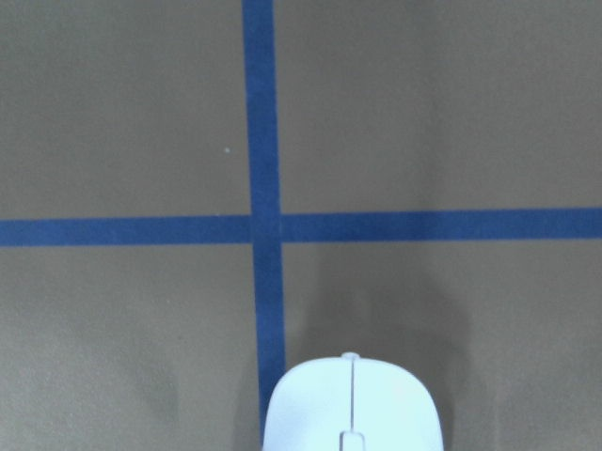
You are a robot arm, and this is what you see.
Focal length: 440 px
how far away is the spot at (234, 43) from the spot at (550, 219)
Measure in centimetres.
approximately 12.0 centimetres
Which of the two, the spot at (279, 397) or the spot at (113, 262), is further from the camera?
the spot at (113, 262)
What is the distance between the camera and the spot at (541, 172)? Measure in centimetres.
approximately 14.2 centimetres
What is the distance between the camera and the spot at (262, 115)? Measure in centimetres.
approximately 14.9 centimetres
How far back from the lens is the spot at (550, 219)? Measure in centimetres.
approximately 14.3 centimetres
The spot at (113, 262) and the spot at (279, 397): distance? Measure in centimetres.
approximately 7.8 centimetres
